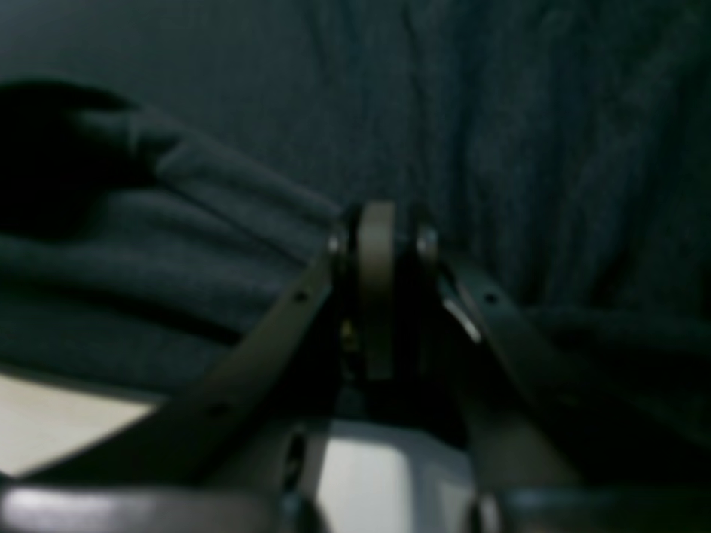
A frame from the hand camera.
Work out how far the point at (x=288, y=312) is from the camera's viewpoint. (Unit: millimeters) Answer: I'd say 81mm.
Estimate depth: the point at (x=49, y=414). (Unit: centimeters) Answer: The point at (x=49, y=414) sits about 13.8cm away.
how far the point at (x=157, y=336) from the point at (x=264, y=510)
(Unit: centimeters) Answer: About 11.4cm apart.
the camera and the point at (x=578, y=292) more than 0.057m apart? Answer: yes
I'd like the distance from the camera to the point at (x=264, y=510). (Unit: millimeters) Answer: The point at (x=264, y=510) sits about 38mm away.
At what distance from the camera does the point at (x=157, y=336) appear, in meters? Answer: I'd estimate 0.139m.
